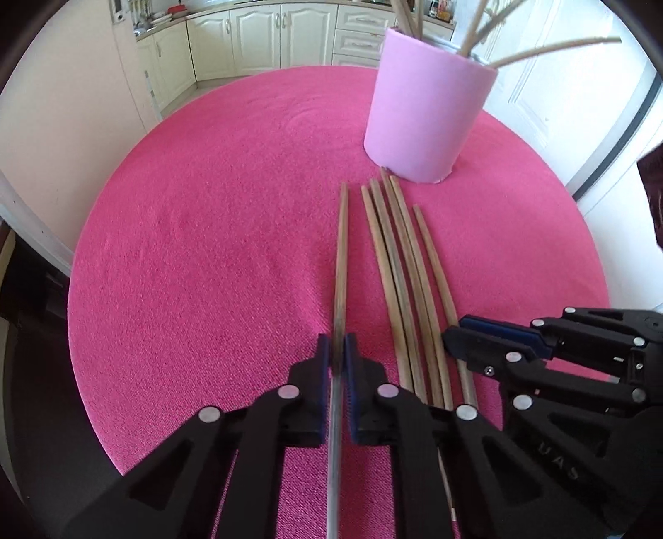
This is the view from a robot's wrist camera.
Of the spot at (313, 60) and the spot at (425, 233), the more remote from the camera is the spot at (313, 60).
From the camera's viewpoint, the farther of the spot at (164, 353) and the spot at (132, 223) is the spot at (132, 223).
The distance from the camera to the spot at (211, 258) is 13.0 cm.
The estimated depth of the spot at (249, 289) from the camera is 12.6 cm.
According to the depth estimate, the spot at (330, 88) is 23.1 cm from the camera.
